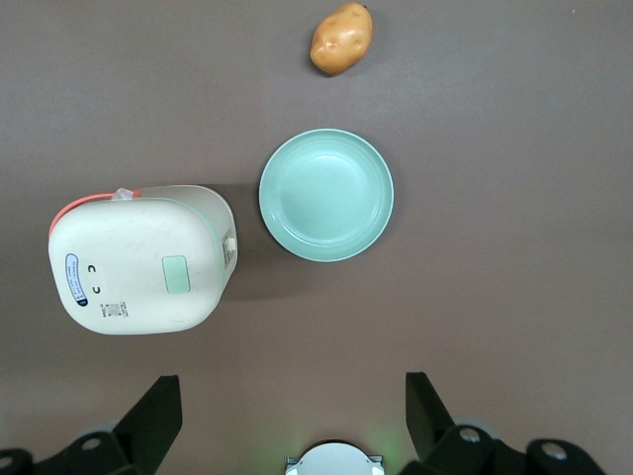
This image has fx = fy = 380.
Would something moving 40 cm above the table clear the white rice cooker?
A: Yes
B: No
A: Yes
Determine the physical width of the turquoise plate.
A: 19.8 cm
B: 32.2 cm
A: 19.8 cm
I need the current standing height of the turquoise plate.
1.9 cm.
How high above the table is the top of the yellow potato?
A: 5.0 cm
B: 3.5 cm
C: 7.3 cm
A: 5.0 cm
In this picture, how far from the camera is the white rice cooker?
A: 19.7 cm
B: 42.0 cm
B: 42.0 cm
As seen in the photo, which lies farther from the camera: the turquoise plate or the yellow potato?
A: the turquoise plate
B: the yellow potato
A: the turquoise plate
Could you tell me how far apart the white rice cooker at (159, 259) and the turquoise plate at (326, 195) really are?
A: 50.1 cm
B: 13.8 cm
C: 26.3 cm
C: 26.3 cm
